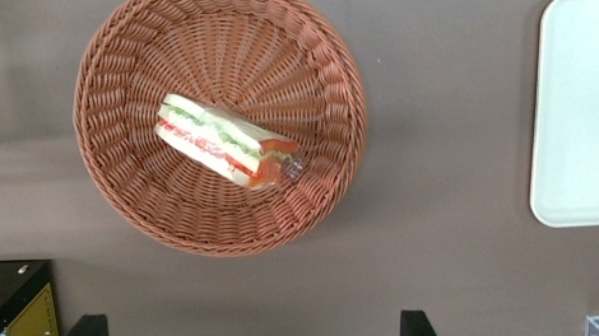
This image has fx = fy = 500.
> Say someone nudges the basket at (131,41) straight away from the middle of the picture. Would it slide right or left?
Left
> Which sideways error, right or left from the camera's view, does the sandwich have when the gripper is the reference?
Left
